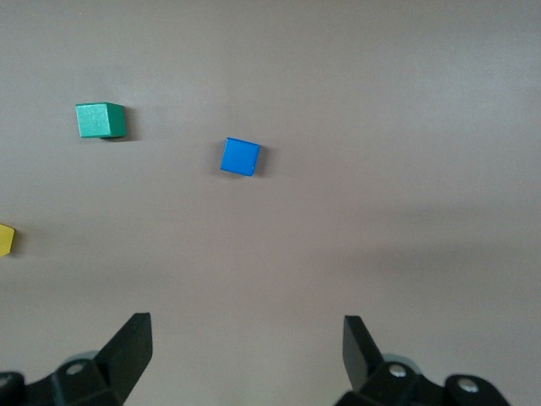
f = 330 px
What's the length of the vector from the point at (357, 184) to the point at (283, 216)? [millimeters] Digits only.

133

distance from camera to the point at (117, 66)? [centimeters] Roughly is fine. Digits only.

52

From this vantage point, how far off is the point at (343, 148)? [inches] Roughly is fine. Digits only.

21

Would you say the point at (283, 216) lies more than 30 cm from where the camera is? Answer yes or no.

yes

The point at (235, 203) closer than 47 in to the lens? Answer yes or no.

yes

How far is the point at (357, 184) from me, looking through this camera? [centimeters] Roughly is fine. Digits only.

54

